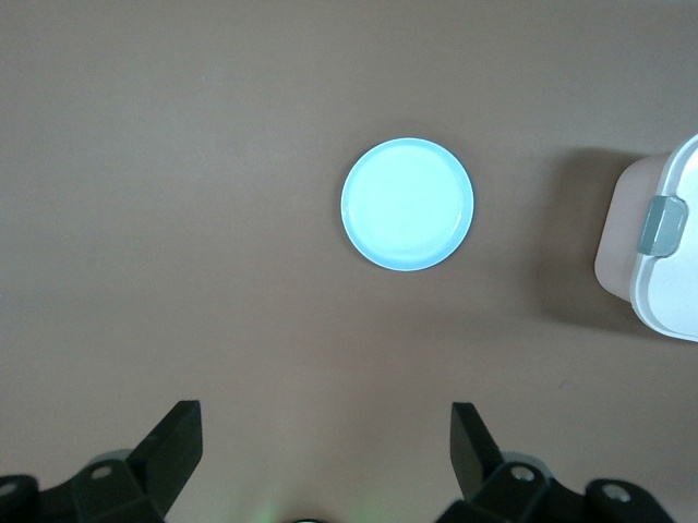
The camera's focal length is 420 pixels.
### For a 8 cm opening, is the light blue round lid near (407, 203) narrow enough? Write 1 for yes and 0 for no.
0

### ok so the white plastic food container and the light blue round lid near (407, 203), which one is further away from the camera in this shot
The more distant is the light blue round lid.

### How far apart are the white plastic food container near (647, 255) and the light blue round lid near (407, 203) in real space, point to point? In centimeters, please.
Best guess: 29.6 cm.

